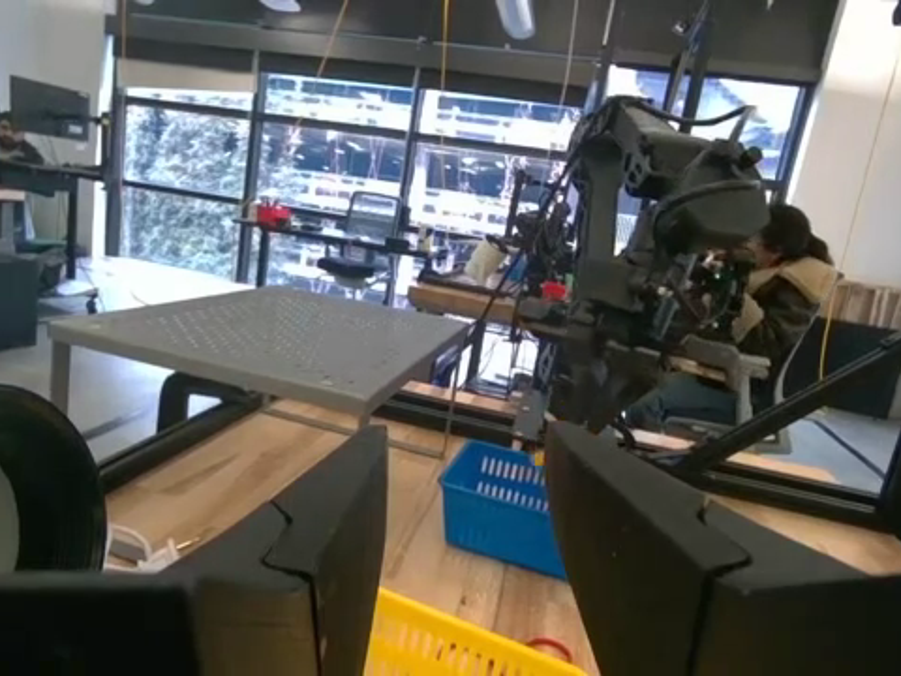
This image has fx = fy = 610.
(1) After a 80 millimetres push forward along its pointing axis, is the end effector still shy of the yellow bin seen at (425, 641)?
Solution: yes
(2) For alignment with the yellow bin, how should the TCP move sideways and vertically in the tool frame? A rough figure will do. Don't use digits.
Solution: seven millimetres to the left; two hundred four millimetres down
